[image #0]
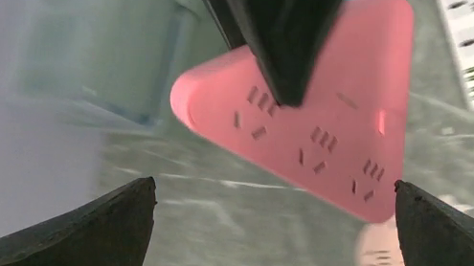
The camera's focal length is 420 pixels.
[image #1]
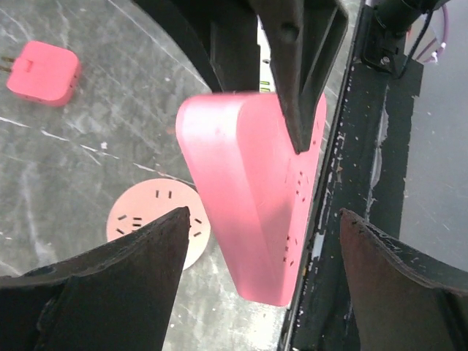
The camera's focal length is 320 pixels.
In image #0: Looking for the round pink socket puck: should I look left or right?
right
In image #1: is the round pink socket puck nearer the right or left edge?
left
